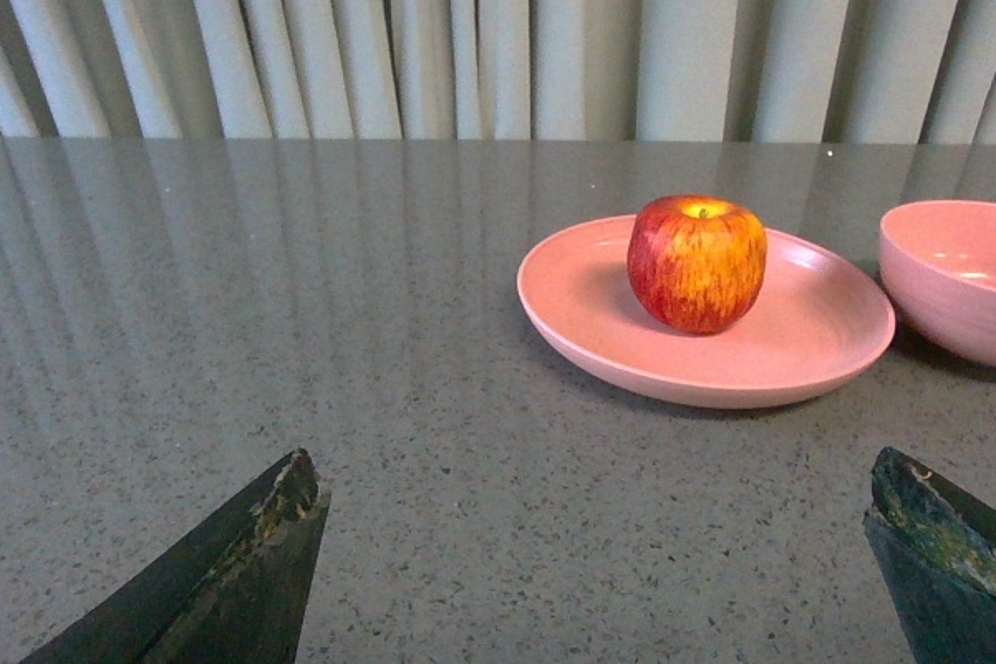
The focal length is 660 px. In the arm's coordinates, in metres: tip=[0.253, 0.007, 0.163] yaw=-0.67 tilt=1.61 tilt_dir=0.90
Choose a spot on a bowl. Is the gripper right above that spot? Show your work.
Bowl: at (971, 300)
Spot straight below the gripper: below the picture
Gap right in the picture ≈ 0.198 m
Gap up in the picture ≈ 0.187 m
Picture right, in the arm's axes = (cos(yaw), sin(yaw)) = (cos(-0.67), sin(-0.67)) = (0.784, -0.621)
Picture up, in the arm's axes = (-sin(yaw), cos(yaw)) = (0.621, 0.784)
Move = gap right × picture right + gap up × picture up = 0.198 × (0.784, -0.621) + 0.187 × (0.621, 0.784) = (0.271, 0.024) m
Goal = tip + move = (0.253, 0.007) + (0.271, 0.024) = (0.524, 0.031) m
Length of the move = √(0.271² + 0.024²) = 0.272 m
Lined up (within 0.02 m)? 0.272 ≥ 0.02, so no
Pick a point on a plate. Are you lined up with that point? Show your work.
Plate: at (607, 328)
Spot straight below the gripper: below the picture
Gap right in the picture ≈ 0.040 m
Gap up in the picture ≈ 0.235 m
Picture right, in the arm's axes = (cos(yaw), sin(yaw)) = (cos(-0.67), sin(-0.67)) = (0.784, -0.621)
Picture up, in the arm's axes = (-sin(yaw), cos(yaw)) = (0.621, 0.784)
Move = gap right × picture right + gap up × picture up = 0.040 × (0.784, -0.621) + 0.235 × (0.621, 0.784) = (0.177, 0.159) m
Goal = tip + move = (0.253, 0.007) + (0.177, 0.159) = (0.430, 0.166) m
Length of the move = √(0.177² + 0.159²) = 0.238 m
Lined up (within 0.02 m)? 0.238 ≥ 0.02, so no
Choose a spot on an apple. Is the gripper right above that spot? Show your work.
Apple: at (696, 260)
Spot straight below the gripper: below the picture
Gap right in the picture ≈ 0.077 m
Gap up in the picture ≈ 0.214 m
Picture right, in the arm's axes = (cos(yaw), sin(yaw)) = (cos(-0.67), sin(-0.67)) = (0.784, -0.621)
Picture up, in the arm's axes = (-sin(yaw), cos(yaw)) = (0.621, 0.784)
Move = gap right × picture right + gap up × picture up = 0.077 × (0.784, -0.621) + 0.214 × (0.621, 0.784) = (0.193, 0.120) m
Goal = tip + move = (0.253, 0.007) + (0.193, 0.120) = (0.446, 0.127) m
Length of the move = √(0.193² + 0.120²) = 0.227 m
Lined up (within 0.02 m)? 0.227 ≥ 0.02, so no
